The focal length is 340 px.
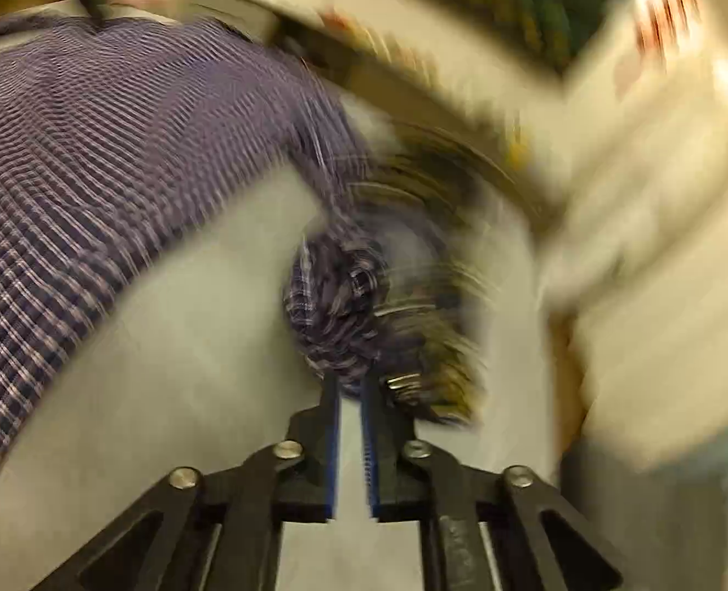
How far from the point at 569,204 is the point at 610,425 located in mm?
1007

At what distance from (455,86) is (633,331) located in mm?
1374

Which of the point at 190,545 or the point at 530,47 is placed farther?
the point at 530,47

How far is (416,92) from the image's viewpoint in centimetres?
117.0

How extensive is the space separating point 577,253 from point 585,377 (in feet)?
1.946

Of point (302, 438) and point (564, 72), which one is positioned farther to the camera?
point (564, 72)

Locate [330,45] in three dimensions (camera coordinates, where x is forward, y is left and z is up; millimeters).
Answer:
(1247, 139, 1157)

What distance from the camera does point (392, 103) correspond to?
4.020ft

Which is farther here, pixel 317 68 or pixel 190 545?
pixel 317 68

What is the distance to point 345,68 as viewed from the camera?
1.263 metres

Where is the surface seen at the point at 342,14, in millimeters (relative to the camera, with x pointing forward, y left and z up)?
(1149, 81, 1284)

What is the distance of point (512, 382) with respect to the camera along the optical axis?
0.272 metres

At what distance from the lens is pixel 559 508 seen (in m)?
0.053

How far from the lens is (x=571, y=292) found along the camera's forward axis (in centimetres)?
143.7

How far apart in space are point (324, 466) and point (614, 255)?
1686 millimetres

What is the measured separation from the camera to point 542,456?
24.6 cm

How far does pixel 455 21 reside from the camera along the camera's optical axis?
3.744ft
